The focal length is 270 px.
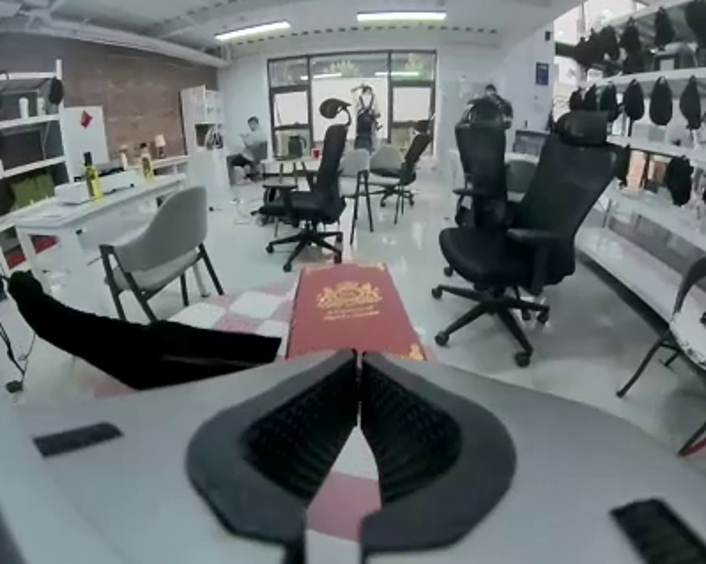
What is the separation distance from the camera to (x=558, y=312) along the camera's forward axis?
138.5 cm

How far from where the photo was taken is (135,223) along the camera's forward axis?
3.828 feet

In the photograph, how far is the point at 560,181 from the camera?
3.221ft

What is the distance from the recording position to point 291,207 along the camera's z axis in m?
1.72

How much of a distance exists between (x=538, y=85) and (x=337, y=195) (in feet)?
16.26

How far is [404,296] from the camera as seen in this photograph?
5.415 ft

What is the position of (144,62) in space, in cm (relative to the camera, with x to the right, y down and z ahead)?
(-332.5, -314.5, 258.0)

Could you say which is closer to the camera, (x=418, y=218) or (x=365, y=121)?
(x=418, y=218)

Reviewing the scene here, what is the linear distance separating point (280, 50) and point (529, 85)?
4833 millimetres

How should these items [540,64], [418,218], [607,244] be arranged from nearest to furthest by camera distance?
1. [607,244]
2. [418,218]
3. [540,64]

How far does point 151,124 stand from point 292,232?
10.805ft

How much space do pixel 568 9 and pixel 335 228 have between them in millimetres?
3991

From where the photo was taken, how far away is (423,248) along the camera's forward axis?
2212 mm

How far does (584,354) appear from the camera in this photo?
1.10 meters

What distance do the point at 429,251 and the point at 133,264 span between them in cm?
195.2

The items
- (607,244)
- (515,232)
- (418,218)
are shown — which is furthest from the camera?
(418,218)

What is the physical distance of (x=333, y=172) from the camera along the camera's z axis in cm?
171.5

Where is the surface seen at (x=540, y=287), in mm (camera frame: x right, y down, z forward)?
(739, 50, 935)

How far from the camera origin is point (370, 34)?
3.37 meters

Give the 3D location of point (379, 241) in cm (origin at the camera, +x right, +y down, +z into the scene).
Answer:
(23.7, -36.0, 235.1)

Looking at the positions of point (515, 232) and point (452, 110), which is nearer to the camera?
point (515, 232)

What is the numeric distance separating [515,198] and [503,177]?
30.86 inches

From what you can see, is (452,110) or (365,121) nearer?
(365,121)
